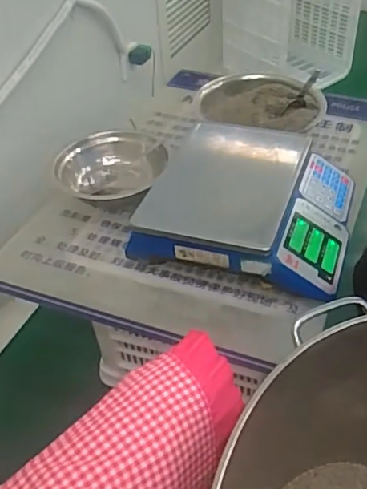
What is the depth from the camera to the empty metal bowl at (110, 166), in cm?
101.9
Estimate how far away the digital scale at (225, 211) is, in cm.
90.3
